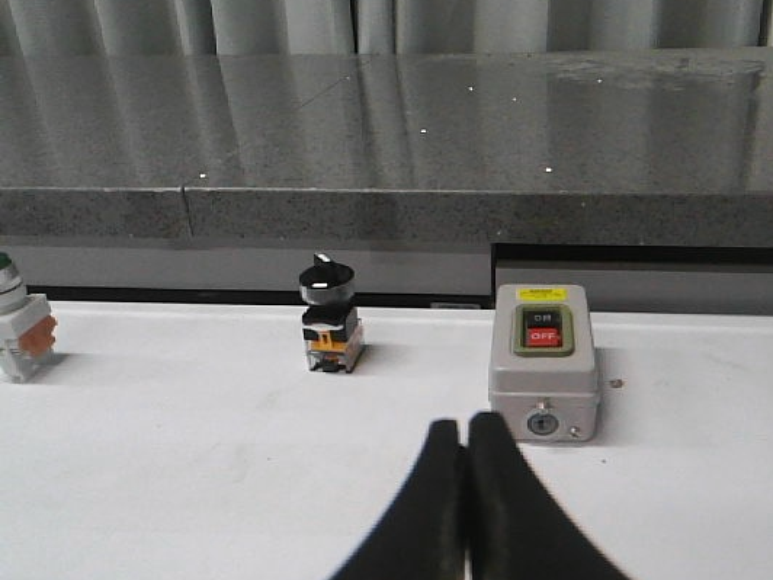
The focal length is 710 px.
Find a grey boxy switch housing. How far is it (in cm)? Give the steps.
Pixel: (544, 383)
Edge pixels: (490, 363), (596, 363)
Size in pixels = 596 - 490 = 106 px
Physical size ≈ 5.6 cm
Distance from the camera = focal length × physical size / size in pixels = 710 × 5.6 / 106 = 37.5 cm
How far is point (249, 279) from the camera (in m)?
0.556
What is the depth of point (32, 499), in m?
0.370
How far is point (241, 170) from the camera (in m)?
0.551
